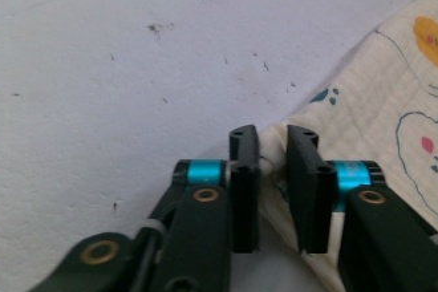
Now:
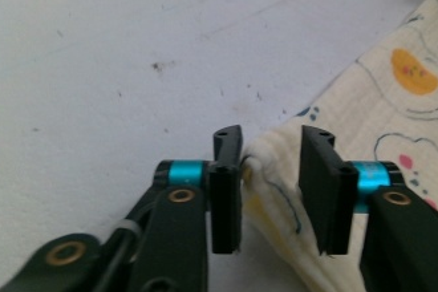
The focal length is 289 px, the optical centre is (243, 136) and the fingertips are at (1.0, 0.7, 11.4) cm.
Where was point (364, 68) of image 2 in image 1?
[386, 37]
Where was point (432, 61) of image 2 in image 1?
out of view
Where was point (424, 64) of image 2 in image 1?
out of view
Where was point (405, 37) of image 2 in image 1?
[427, 6]
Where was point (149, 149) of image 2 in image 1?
[146, 120]
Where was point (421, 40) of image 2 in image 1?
out of view
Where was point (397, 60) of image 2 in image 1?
[420, 29]
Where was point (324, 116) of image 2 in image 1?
[344, 98]
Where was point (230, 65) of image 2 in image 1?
[235, 31]
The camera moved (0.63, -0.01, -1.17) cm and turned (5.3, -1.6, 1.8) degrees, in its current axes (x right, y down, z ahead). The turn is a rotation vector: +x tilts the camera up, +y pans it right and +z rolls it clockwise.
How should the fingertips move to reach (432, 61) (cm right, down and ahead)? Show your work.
Match in image 1: out of view, so can't triangulate
Estimated depth ≈ 20.7 cm
Right of the camera ≈ 13.7 cm
Down from the camera ≈ -5.4 cm
Offset = (right, down, depth) − fingertips = (13.7, -5.4, 20.7) − (1.0, 0.7, 11.4) = (12.7, -6.1, 9.3) cm
If I closed now, would that point be between the fingertips? no
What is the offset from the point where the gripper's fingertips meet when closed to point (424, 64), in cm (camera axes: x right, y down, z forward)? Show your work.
Match in image 1: out of view, so can't triangulate
Estimated depth ≈ 20.1 cm
Right of the camera = (x − centre x) × depth / focal length = (424 − 243) × 20.1 / 289 = 12.6 cm
Down from the camera = (y − centre y) × depth / focal length = (64 − 136) × 20.1 / 289 = -5.0 cm
Offset = (right, down, depth) − fingertips = (12.6, -5.0, 20.1) − (1.0, 0.7, 11.4) = (11.6, -5.7, 8.7) cm
If I closed now, would that point be between the fingertips? no
